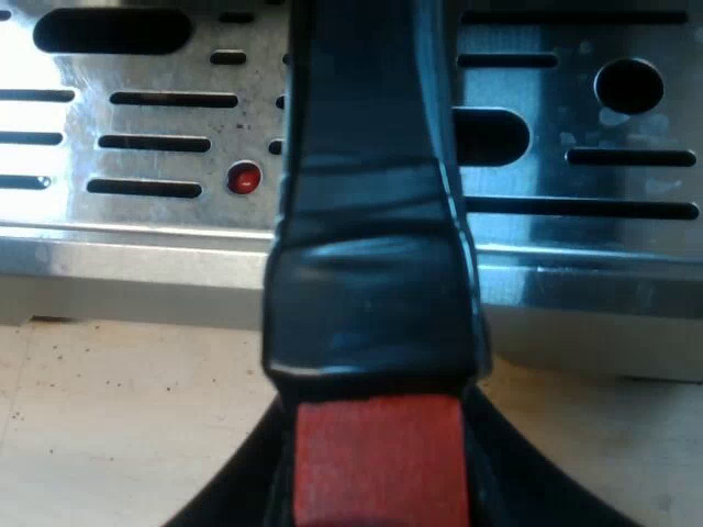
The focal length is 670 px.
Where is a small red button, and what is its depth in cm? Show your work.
Pixel: (243, 177)
Edges: (244, 161), (244, 193)
Apparent size = 193 - 161 = 32 px
True size ≈ 1.0 cm
Distance = focal length × true size / apparent size = 670 × 1.0 / 32 = 20.9 cm
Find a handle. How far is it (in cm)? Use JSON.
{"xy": [374, 275], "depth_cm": 8.7}
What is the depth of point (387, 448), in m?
0.08
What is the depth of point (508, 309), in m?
0.19
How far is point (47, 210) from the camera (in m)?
0.21
